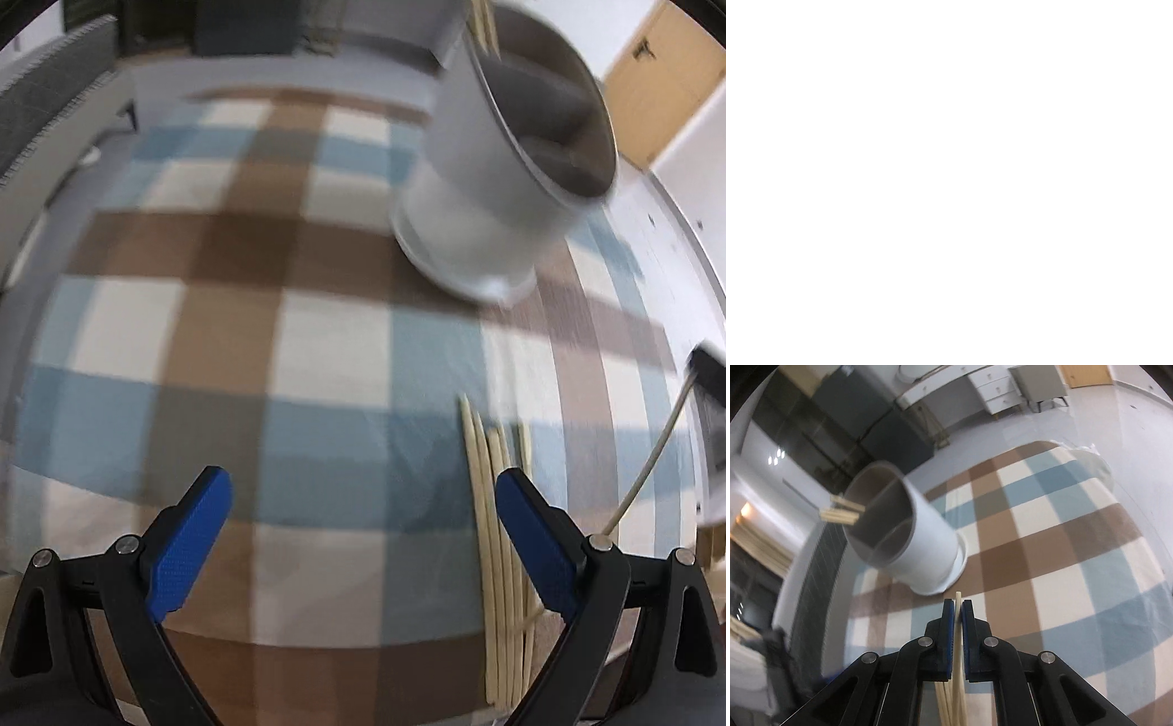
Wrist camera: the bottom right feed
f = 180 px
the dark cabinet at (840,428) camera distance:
131.7 centimeters
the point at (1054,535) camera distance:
21.4 centimeters
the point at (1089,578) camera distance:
16.0 centimeters
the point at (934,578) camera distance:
23.8 centimeters
